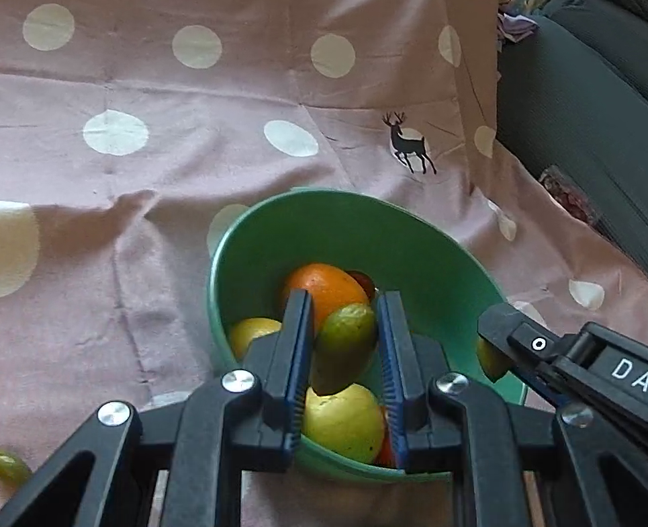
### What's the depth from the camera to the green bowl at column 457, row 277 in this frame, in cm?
29.8

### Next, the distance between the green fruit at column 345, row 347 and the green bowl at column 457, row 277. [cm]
19.7

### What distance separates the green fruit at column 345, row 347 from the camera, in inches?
4.9

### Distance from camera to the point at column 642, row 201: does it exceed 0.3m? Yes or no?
yes

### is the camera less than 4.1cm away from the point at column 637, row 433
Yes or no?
no

